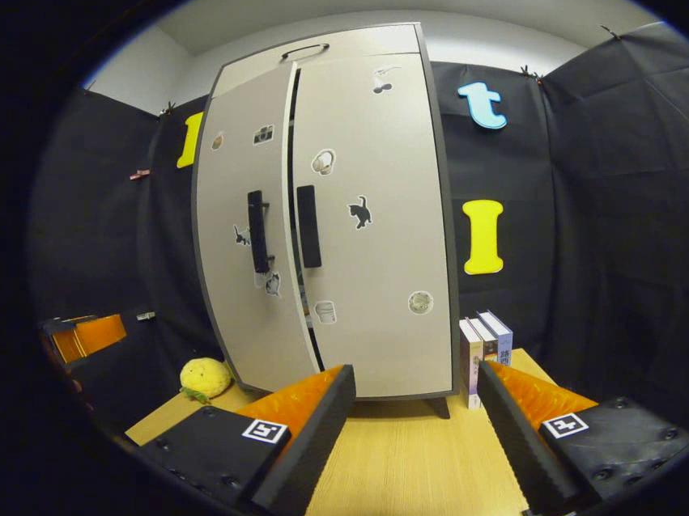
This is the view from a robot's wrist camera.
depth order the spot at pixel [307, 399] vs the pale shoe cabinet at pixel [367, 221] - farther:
the pale shoe cabinet at pixel [367, 221]
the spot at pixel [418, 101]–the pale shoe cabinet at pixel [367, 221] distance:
0.27 m
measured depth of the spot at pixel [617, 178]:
0.40 m
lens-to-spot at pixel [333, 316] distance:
0.43 m
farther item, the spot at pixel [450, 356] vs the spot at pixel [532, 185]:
the spot at pixel [532, 185]
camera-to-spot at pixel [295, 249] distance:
0.44 m
